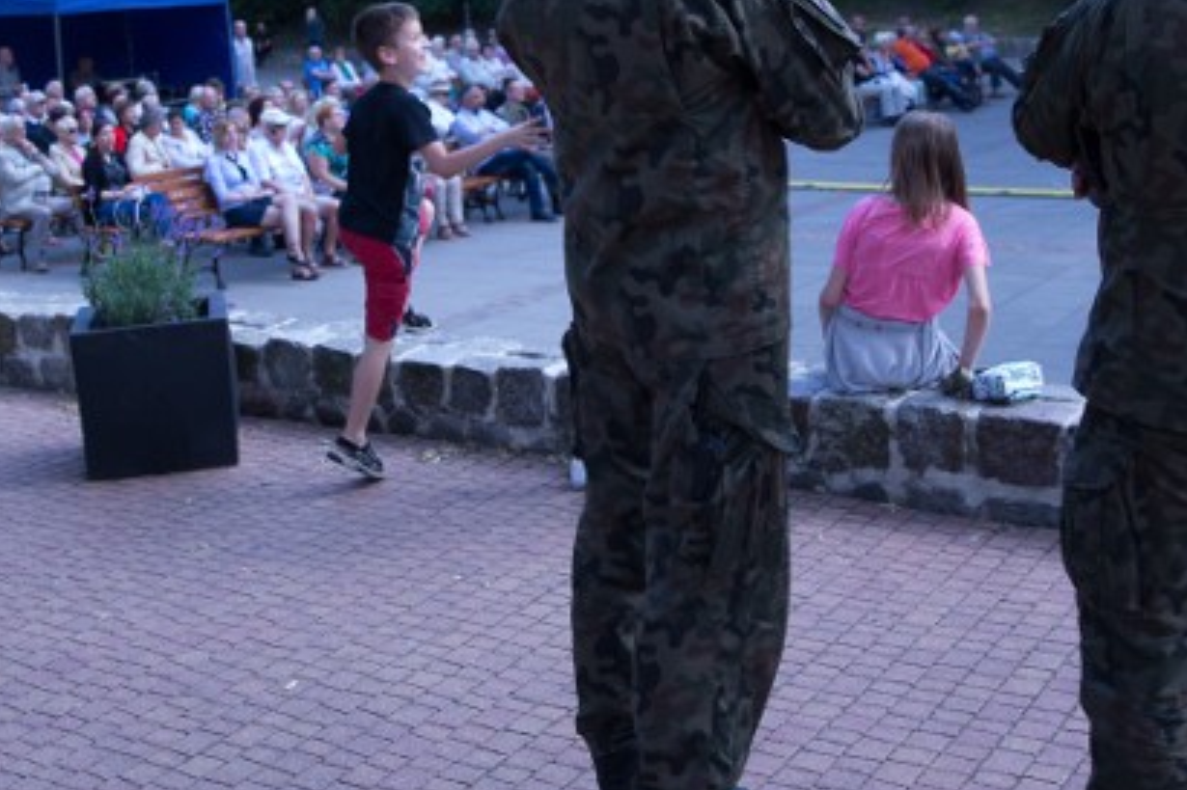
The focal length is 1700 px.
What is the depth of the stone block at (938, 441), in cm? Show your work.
Endpoints: (891, 430), (969, 430)
Physical size ≈ 25.7 cm
Size in pixels = 969 − 891 = 78 px
Distance from the camera = focal length × physical size / size in pixels = 1700 × 25.7 / 78 = 560.1 cm
